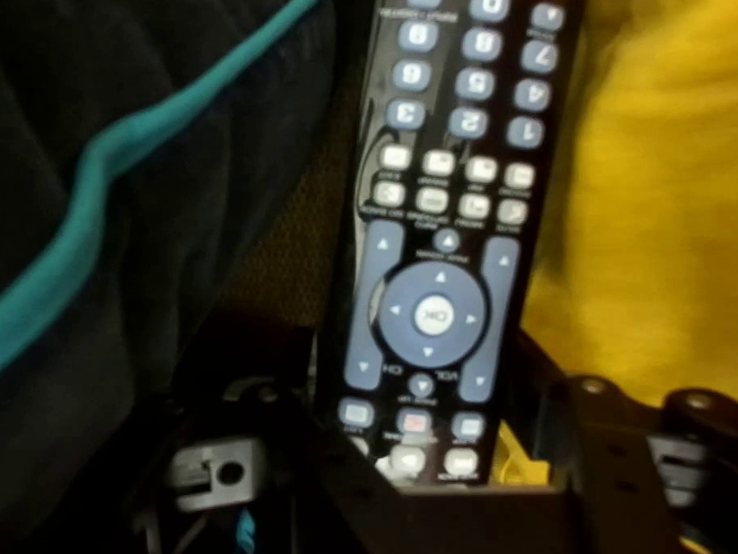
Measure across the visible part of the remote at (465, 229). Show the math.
Actual size ≈ 4.7 cm
Edges: (347, 211), (535, 241)
Size in pixels = √((535 − 347)² + (241 − 211)²) = 190 px
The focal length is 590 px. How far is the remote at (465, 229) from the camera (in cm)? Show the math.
Depth = focal length × actual size ÷ size in pixels = 590 × 4.7 ÷ 190 = 14.6 cm
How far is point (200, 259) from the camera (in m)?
0.116
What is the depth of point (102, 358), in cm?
8.7
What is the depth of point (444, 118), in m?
0.142
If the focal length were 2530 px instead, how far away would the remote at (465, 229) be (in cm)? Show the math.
Depth = focal length × actual size ÷ size in pixels = 2530 × 4.7 ÷ 190 = 62.6 cm
